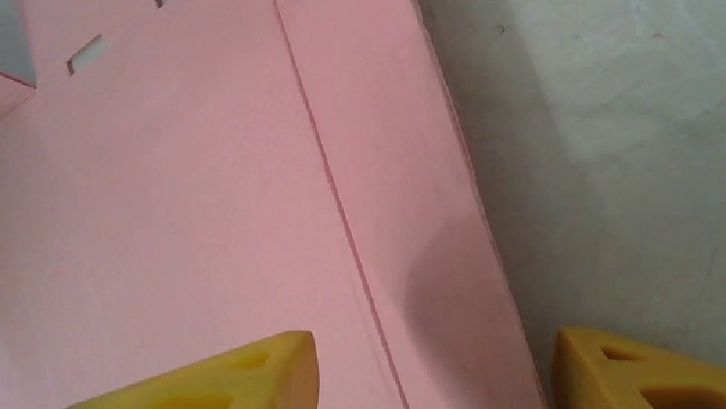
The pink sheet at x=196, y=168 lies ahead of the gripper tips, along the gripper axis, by 0.05 m.
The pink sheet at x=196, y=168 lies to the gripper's left.
